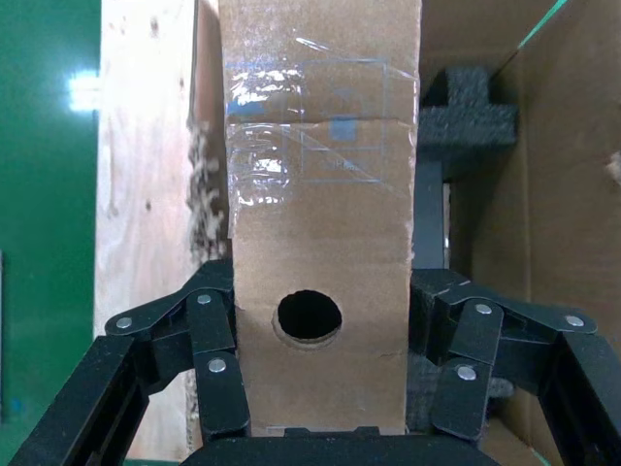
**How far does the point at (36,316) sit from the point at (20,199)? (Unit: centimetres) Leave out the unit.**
15.2

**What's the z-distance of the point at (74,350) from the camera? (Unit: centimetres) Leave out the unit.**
51.9

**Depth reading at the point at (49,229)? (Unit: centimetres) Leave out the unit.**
51.1

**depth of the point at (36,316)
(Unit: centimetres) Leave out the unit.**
51.7

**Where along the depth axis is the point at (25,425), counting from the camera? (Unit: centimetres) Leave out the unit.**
52.3

